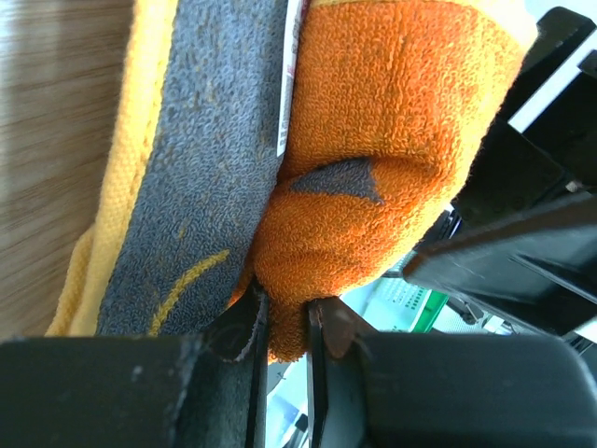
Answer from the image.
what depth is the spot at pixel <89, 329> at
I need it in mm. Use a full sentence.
Looking through the camera, the spot at pixel <89, 329> is about 81 millimeters away.
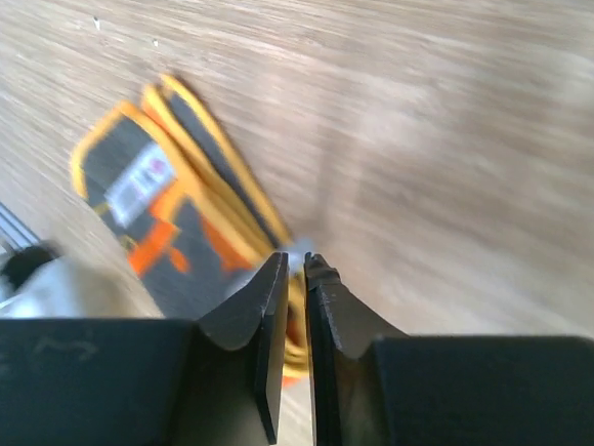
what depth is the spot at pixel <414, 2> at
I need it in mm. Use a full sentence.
Looking through the camera, the spot at pixel <414, 2> is about 143 millimeters away.
